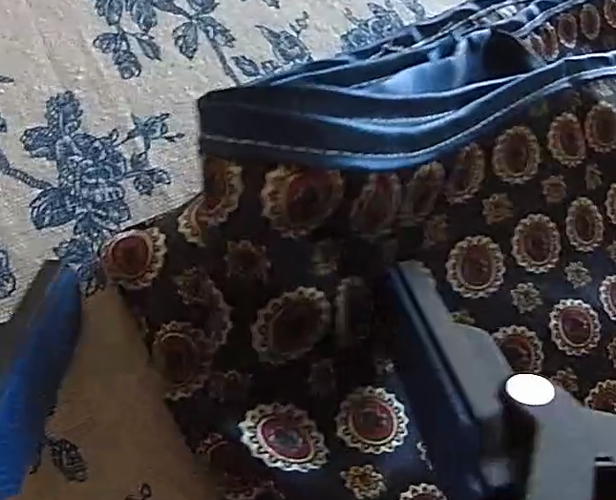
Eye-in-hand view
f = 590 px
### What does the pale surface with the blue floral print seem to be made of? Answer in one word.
Fabric

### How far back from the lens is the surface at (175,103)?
0.161 meters

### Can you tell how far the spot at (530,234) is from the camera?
0.144 meters

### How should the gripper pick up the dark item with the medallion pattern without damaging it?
Pinch an edge gently

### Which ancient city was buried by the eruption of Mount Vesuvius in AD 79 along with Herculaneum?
Pompeii

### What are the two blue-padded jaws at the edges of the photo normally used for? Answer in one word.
Gripping

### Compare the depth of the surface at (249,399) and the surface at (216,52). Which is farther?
the surface at (216,52)

